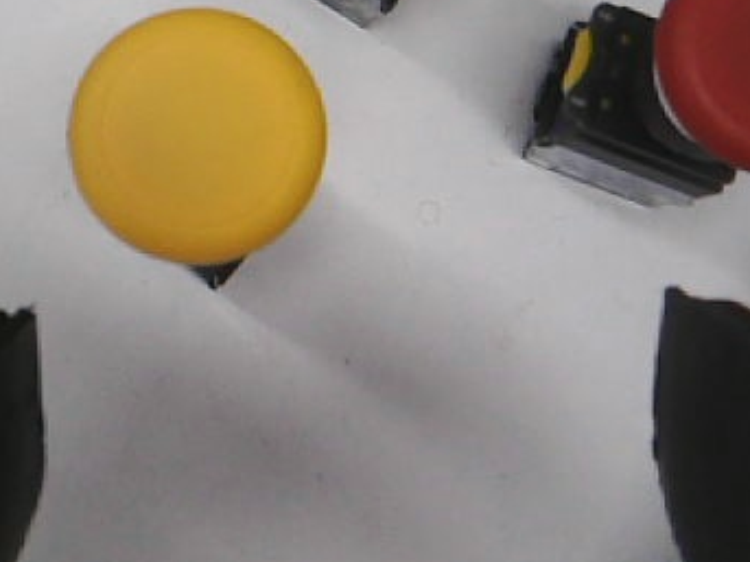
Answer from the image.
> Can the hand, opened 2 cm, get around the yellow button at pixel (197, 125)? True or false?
false
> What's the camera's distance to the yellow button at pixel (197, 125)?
16 cm
